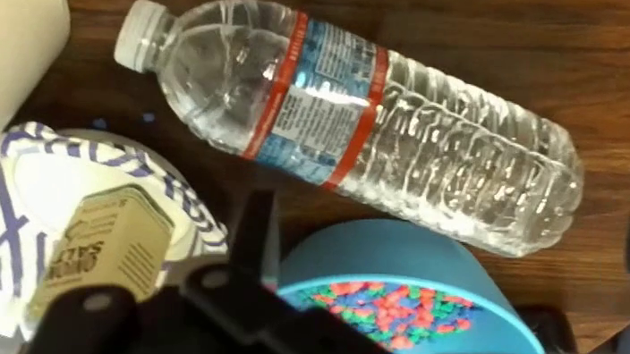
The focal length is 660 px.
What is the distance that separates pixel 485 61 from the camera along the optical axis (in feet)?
0.940

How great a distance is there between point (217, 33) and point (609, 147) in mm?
201

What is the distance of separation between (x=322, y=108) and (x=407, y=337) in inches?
9.50

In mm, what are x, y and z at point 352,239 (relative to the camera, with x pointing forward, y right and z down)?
(339, 19, 31)

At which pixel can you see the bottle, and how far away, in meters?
(338,111), 0.221 meters

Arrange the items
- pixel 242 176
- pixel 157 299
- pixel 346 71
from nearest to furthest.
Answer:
pixel 157 299
pixel 346 71
pixel 242 176

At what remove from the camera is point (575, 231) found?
357 mm

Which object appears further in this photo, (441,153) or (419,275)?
(419,275)

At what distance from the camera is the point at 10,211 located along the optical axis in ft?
1.265

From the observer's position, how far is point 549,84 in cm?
29.0

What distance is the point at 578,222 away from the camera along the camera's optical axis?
351 millimetres

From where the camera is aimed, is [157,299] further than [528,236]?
No

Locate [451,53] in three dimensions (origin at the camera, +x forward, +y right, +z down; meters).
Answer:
(0.286, 0.060, -0.055)

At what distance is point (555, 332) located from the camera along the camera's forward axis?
393mm

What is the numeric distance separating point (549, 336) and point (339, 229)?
0.474 ft

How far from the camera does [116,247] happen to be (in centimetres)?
33.5

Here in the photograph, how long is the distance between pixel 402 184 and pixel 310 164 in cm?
3.4

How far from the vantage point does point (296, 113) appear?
8.69 inches
